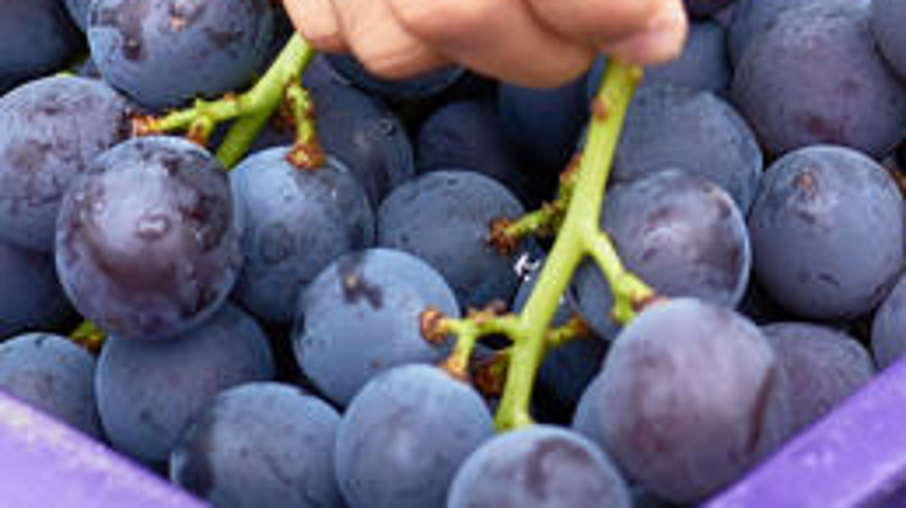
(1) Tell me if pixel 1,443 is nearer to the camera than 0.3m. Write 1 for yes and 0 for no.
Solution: 0
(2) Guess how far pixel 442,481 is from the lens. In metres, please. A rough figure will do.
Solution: 0.47m
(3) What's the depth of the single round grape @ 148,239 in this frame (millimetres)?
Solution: 479mm
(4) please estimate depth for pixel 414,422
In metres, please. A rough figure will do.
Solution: 0.47m
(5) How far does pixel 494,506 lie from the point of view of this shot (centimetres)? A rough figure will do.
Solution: 46cm
